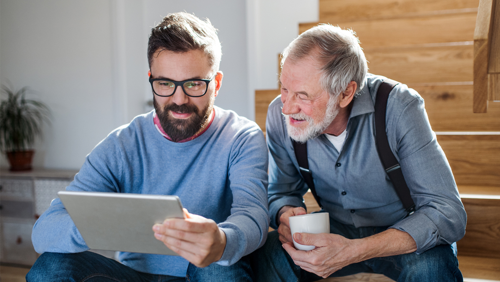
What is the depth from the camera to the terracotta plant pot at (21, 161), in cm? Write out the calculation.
Opposite edges: (6, 153), (34, 153)
Actual span across the view ≈ 22.4 cm
Span in pixels = 34 − 6 = 28 px
Focal length ≈ 370 px
Depth = focal length × actual span / span in pixels = 370 × 22.4 / 28 = 296.0 cm
